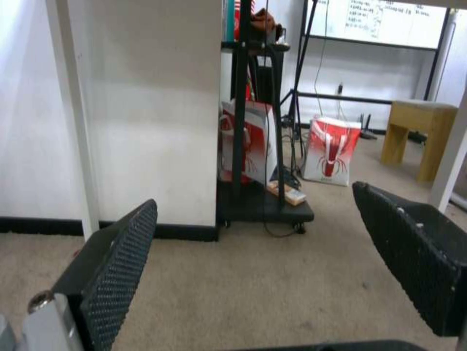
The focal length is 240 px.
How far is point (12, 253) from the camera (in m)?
0.796
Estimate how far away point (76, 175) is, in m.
0.739
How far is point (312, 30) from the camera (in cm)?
237.4
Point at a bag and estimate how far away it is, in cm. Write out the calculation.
Pixel: (333, 138)
Edge pixels: (307, 146), (351, 155)
Size in the image = sqrt((351 - 307)^2 + (155 - 146)^2) = 45 px
Real size ≈ 25.9 cm
Distance from the camera = focal length * real size / size in the image = 240 * 25.9 / 45 = 138.1 cm
